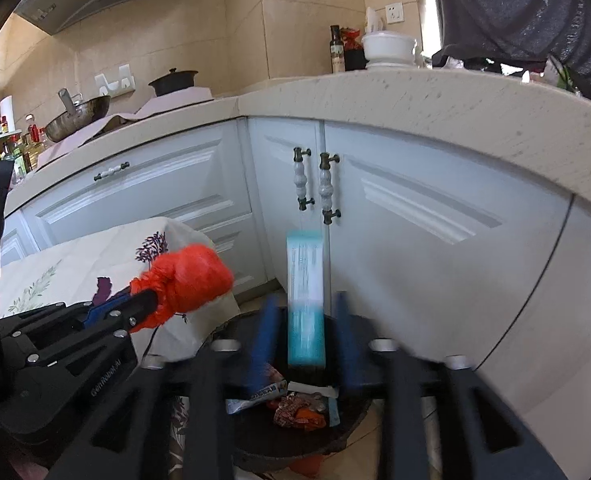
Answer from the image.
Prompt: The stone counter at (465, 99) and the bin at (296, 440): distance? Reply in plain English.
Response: The distance is about 18.8 inches.

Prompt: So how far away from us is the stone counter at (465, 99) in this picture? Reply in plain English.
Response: Depth: 4.9 inches.

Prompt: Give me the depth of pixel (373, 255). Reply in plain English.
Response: 14.0 inches.

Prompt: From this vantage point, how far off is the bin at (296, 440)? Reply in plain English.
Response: The bin at (296, 440) sits about 12.0 inches away.

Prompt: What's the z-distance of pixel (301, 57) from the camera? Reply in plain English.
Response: Somewhere near 26.9 inches.

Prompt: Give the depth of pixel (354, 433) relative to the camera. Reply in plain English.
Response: The depth is 20.8 inches.

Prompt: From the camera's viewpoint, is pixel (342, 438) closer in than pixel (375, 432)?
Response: yes

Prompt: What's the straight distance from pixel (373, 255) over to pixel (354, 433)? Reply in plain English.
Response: roughly 21.9 inches

